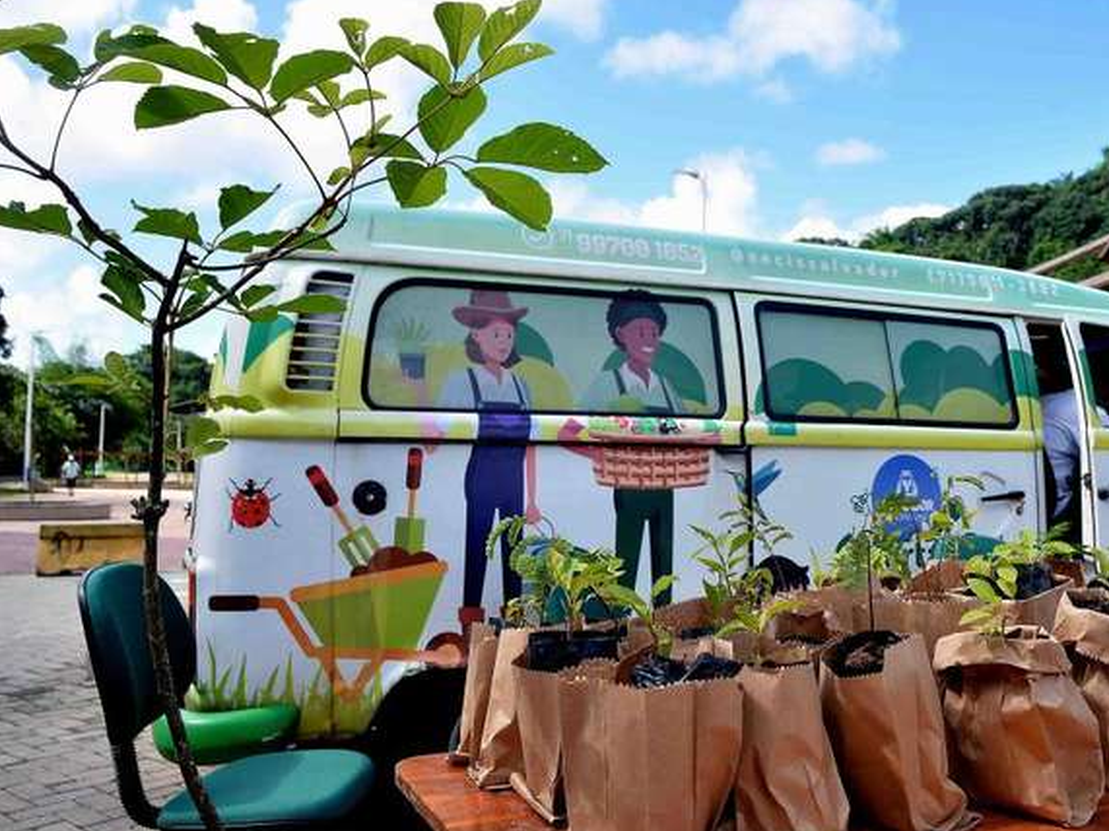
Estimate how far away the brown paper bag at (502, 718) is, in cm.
197.9
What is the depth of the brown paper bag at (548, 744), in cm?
178.9
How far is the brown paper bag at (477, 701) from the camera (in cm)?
211.9
